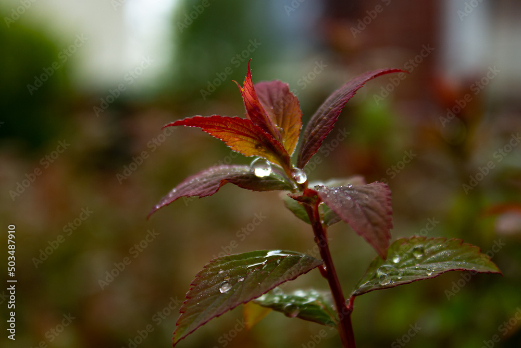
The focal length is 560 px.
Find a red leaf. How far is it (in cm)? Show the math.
Pixel: (219, 179)
Opposite edges: (148, 214), (287, 182)
Size in pixels = √((287 - 148)² + (214 - 182)²) = 143 px
Actual size ≈ 2.6 cm
Depth = focal length × actual size / size in pixels = 560 × 2.6 / 143 = 10.2 cm
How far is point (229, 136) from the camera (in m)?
0.10
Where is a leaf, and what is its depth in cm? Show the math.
Pixel: (422, 263)
Opposite edges: (358, 280), (490, 258)
Size in pixels = √((490 - 358)² + (280 - 258)²) = 134 px
Actual size ≈ 2.4 cm
Depth = focal length × actual size / size in pixels = 560 × 2.4 / 134 = 10.0 cm
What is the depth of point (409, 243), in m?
0.10
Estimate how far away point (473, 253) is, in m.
0.10
